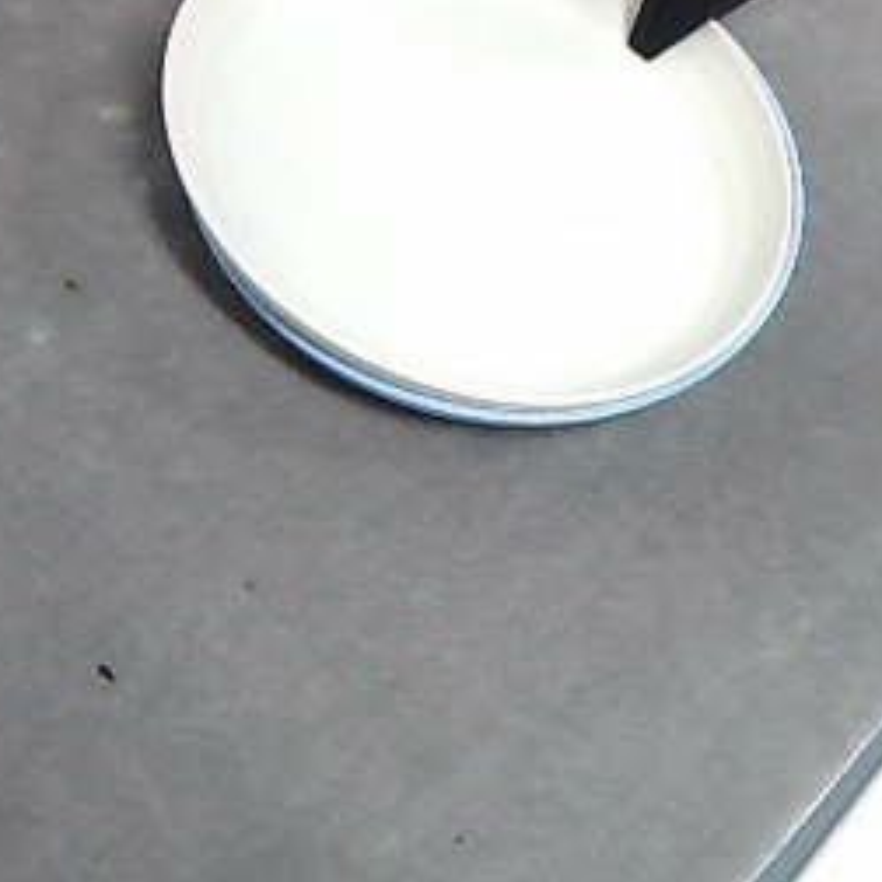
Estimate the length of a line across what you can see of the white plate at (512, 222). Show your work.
True size ≈ 20.5 cm
Edge pixels: (180, 10), (772, 306)
Apparent size = √((772 − 180)² + (306 − 10)²) = 662 px
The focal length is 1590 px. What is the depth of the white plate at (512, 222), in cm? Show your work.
Depth = focal length × true size ÷ apparent size = 1590 × 20.5 ÷ 662 = 49.2 cm
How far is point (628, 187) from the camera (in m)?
0.524
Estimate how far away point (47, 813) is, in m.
0.384
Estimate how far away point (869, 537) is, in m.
0.481
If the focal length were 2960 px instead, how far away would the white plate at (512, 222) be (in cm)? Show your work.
Depth = focal length × true size ÷ apparent size = 2960 × 20.5 ÷ 662 = 91.7 cm
